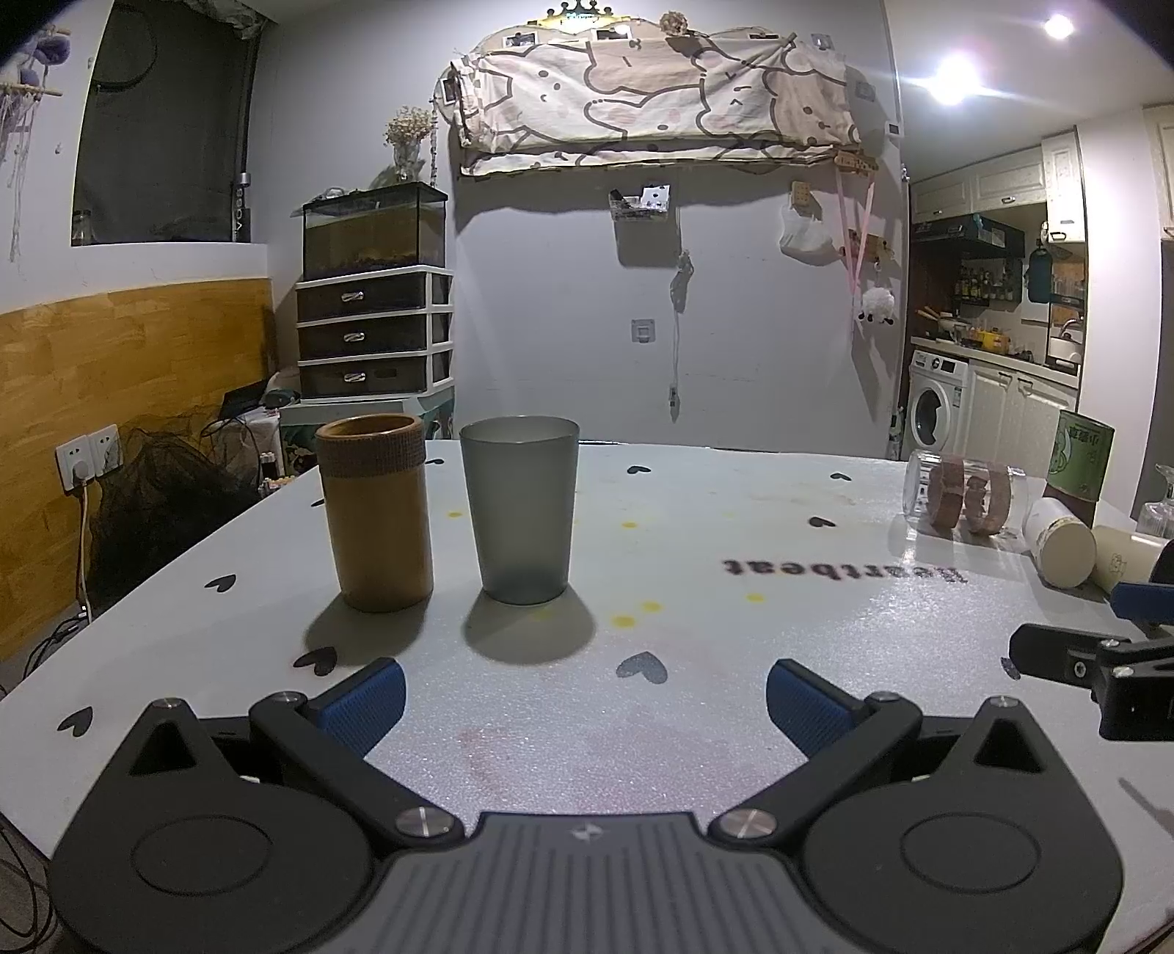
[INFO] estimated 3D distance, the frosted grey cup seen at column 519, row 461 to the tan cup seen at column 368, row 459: 3.6 inches.
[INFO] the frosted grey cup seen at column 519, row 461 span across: 2.5 inches.
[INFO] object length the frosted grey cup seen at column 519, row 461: 4.9 inches.
